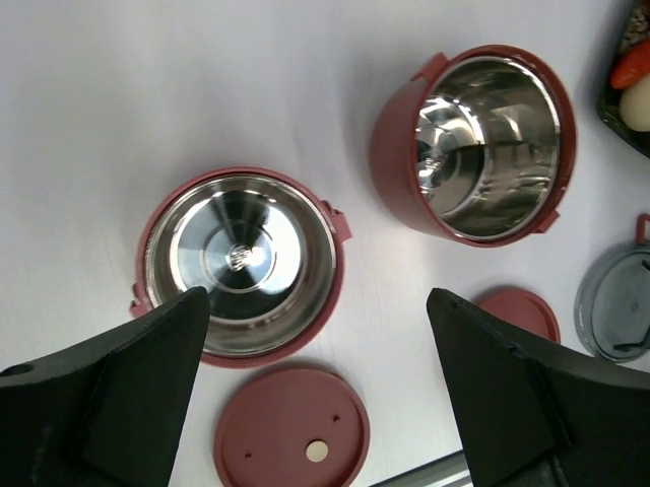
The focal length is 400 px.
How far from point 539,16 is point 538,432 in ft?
1.45

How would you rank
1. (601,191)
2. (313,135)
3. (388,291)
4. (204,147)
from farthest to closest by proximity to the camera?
(601,191), (388,291), (313,135), (204,147)

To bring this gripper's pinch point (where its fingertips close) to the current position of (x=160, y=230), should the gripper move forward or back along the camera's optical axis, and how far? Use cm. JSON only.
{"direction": "forward", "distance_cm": 12.3}

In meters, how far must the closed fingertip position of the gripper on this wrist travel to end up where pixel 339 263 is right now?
0.15

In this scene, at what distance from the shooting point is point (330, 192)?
0.35 meters

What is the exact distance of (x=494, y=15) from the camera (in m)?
0.37

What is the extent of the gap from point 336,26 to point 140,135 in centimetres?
18.3

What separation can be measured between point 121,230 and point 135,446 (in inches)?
9.88

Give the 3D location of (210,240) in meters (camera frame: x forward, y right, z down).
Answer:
(0.326, -0.095, -0.005)

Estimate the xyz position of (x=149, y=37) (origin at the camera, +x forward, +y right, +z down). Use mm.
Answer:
(292, -132, -157)

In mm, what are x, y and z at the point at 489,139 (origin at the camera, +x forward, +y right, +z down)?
(362, 150, -99)

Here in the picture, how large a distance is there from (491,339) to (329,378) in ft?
0.95

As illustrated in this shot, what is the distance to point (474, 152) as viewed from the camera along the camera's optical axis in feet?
1.23

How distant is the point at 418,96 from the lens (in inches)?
10.48

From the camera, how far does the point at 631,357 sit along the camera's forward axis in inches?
18.65

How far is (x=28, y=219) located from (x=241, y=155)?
163mm

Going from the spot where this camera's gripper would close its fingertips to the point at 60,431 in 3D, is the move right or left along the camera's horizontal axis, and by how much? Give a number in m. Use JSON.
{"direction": "left", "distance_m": 0.043}

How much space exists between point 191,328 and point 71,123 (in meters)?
0.24

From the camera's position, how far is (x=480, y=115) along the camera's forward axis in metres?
0.35

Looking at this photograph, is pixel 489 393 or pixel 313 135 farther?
pixel 313 135

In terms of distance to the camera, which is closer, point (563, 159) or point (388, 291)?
point (563, 159)

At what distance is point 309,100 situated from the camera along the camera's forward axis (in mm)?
333

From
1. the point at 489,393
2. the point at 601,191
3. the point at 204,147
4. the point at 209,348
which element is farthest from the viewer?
the point at 601,191

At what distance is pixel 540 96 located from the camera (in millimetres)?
302

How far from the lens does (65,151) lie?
0.29 m

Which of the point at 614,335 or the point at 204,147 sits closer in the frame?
the point at 204,147

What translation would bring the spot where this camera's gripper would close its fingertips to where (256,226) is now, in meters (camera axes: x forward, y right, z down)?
(0.184, -0.057, -0.036)
